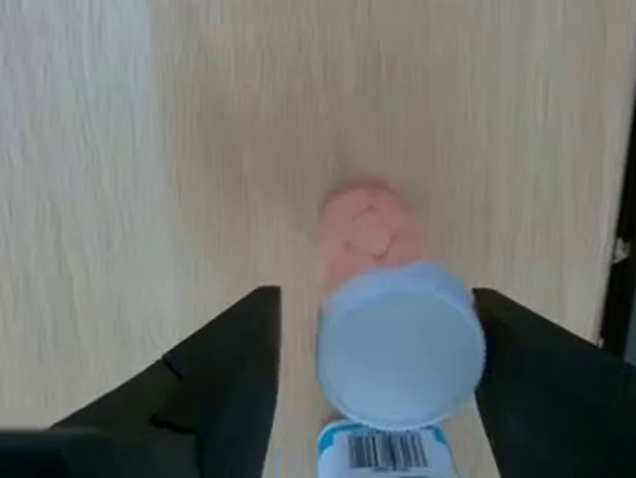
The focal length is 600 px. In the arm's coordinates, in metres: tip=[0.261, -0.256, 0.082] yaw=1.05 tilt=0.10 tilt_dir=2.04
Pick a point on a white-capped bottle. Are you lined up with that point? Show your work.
White-capped bottle: pixel (399, 351)
Where the gripper would land: (377, 317)
Error right in the image ≈ 0.001 m
Error up in the image ≈ 0.003 m
Image right, in the arm's axes = (cos(yaw), sin(yaw)) = (cos(1.05), sin(1.05)) = (0.498, 0.867)
Image up, in the arm's axes = (-sin(yaw), cos(yaw)) = (-0.867, 0.498)
Move = error right × image right + error up × image up = 0.001 × (0.498, 0.867) + 0.003 × (-0.867, 0.498) = (-0.002, 0.002) m
New position = tip + move = (0.261, -0.256) + (-0.002, 0.002) = (0.259, -0.254) m
Length of the move = √((-0.002)² + 0.002²) = 0.003 m
Lined up (within 0.02 m)? 0.003 < 0.02, so yes
